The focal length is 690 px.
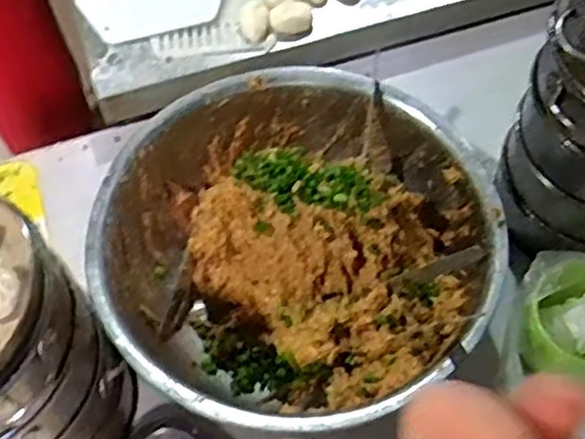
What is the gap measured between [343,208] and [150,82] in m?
0.31

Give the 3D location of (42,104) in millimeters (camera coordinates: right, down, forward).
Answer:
(-427, -194, 1230)

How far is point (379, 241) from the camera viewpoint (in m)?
0.65

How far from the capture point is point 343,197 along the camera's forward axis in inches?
25.66

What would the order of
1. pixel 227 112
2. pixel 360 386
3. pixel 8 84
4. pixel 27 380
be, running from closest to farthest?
pixel 27 380 → pixel 360 386 → pixel 227 112 → pixel 8 84

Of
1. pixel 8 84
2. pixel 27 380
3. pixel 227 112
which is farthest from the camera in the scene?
pixel 8 84

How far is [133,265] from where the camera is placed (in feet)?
2.27

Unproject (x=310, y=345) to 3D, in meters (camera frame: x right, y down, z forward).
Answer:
(0.017, 0.118, 0.641)

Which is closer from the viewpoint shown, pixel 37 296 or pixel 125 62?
pixel 37 296

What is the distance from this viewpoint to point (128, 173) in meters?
0.69

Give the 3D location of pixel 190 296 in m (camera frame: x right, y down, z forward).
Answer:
(-0.106, 0.082, 0.726)

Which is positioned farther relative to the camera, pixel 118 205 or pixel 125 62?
pixel 125 62

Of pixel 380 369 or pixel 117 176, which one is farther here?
pixel 117 176

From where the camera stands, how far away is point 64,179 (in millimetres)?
818

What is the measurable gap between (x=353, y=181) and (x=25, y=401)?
0.35 metres

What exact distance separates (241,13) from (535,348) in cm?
51.2

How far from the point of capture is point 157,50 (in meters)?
0.84

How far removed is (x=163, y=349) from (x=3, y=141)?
699 millimetres

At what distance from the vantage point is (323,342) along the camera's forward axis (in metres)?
0.64

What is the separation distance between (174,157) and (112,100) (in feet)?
0.45

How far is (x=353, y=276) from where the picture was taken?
666 mm

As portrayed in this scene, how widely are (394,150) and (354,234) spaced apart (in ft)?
0.48

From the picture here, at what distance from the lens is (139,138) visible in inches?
27.99
